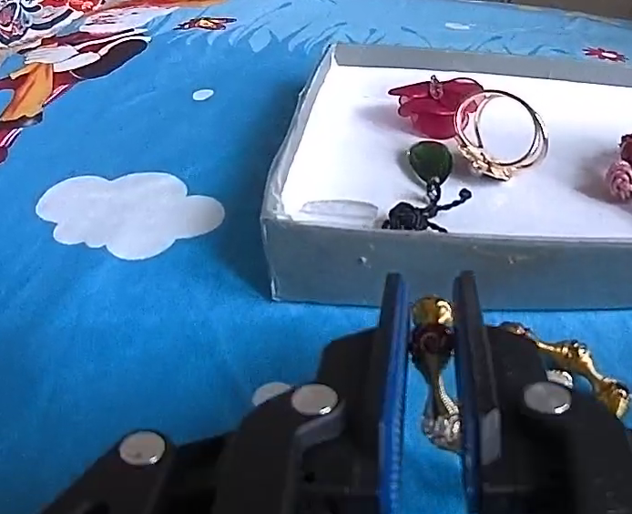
Question: Which one is deeper in the image, the patterned cushion at (43, 1) or the spot at (450, 503)?
Answer: the patterned cushion at (43, 1)

Question: Looking at this photo, would you say the grey tray at (580, 270) is nearer to the camera than the spot at (37, 70)? (Y/N)
Answer: Y

Question: Tell me whether the spot at (578, 254) is closer to the camera than the spot at (356, 469). (Y/N)
Answer: N

Question: What's the camera depth reading for the spot at (2, 101)?
Answer: about 12.8 inches

Question: Let me know the depth of the spot at (169, 467).
Answer: about 3.0 inches

Question: what's the real distance the grey tray at (580, 270) to the patterned cushion at (43, 1)
Answer: about 27.8 inches

Question: Estimate the camera's range to the spot at (505, 352).
Answer: about 3.8 inches

